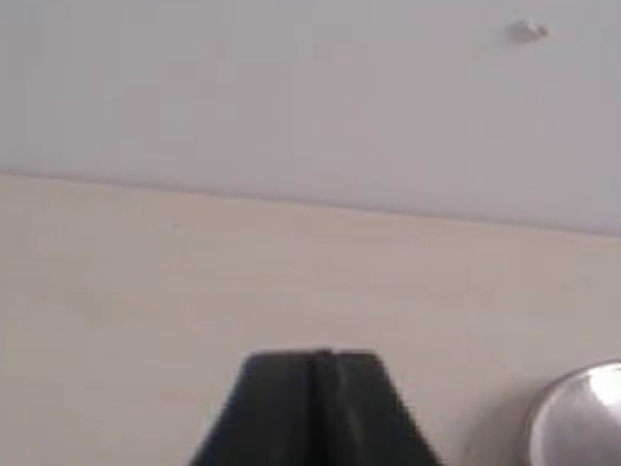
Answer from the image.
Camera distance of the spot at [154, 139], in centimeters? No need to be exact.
68

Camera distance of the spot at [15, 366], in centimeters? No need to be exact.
52

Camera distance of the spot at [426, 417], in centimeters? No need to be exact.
53

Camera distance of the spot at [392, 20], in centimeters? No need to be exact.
64

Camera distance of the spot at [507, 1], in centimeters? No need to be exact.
63

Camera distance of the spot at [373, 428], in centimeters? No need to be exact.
10

